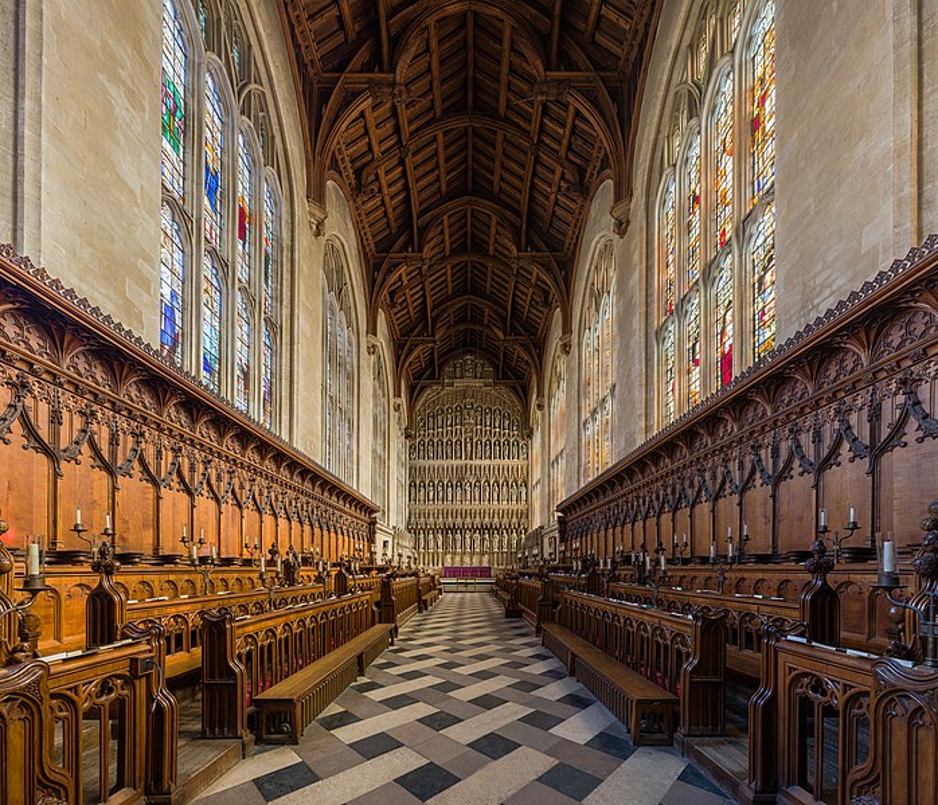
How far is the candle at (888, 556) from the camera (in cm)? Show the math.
Opposite edges: (889, 540), (888, 572)
Physical size ≈ 14.3 cm
Size in the image = sqrt((889 - 888)^2 + (572 - 540)^2) = 32 px
Focal length ≈ 590 px
Distance = focal length * physical size / size in the image = 590 * 14.3 / 32 = 263.7 cm
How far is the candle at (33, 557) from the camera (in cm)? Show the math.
Opposite edges: (32, 542), (33, 576)
Physical size ≈ 16.0 cm
Size in the image = sqrt((33 - 32)^2 + (576 - 542)^2) = 34 px
Distance = focal length * physical size / size in the image = 590 * 16.0 / 34 = 277.6 cm
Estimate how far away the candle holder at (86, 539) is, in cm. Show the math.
Opposite edges: (75, 518), (98, 555)
Physical size ≈ 38.1 cm
Size in the image = sqrt((98 - 75)^2 + (555 - 518)^2) = 44 px
Distance = focal length * physical size / size in the image = 590 * 38.1 / 44 = 510.9 cm
